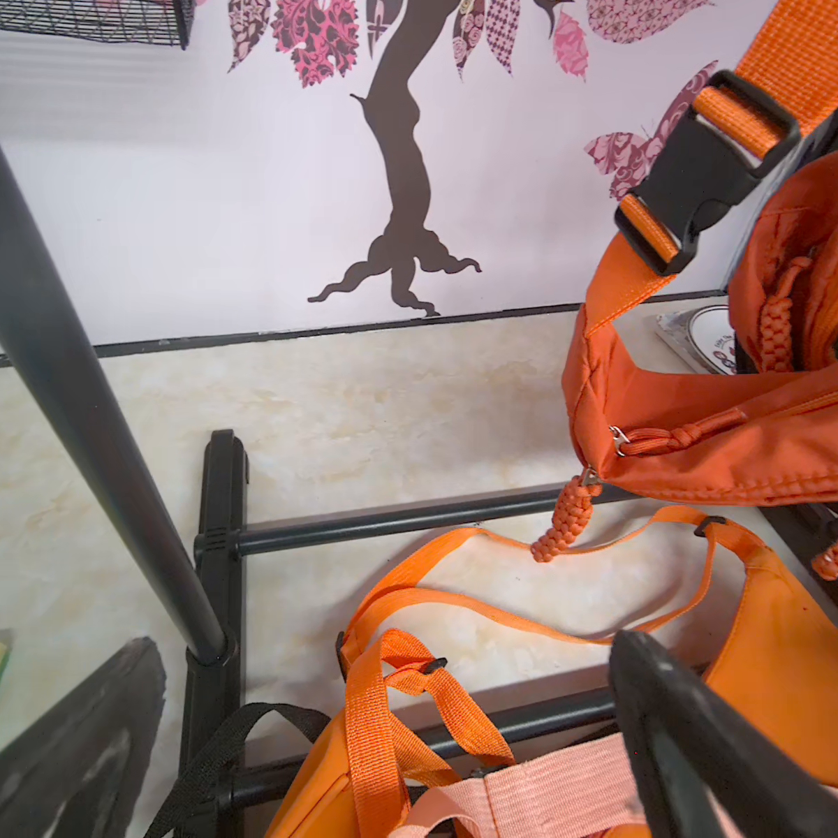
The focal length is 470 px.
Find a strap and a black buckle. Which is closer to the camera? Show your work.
Strap: at (197, 781), depth ≈ 28.0 cm
Black buckle: at (700, 179), depth ≈ 18.7 cm
Depths: 18.7 < 28.0
Closer to the camera: black buckle
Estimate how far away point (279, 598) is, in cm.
39.4
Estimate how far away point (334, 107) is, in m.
0.503
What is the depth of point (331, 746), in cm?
26.6
